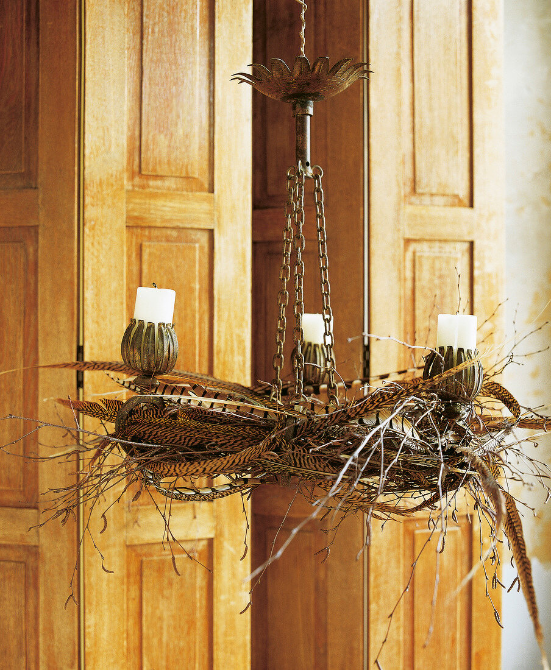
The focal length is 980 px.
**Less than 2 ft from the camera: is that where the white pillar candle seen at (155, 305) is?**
No

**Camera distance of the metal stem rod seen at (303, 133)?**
5.3 ft

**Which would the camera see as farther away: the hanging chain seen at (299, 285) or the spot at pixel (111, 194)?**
The spot at pixel (111, 194)

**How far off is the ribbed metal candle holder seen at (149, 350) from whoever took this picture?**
5.2 ft

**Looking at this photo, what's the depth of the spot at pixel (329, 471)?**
4.6 ft

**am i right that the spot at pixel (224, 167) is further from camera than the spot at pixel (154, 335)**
Yes

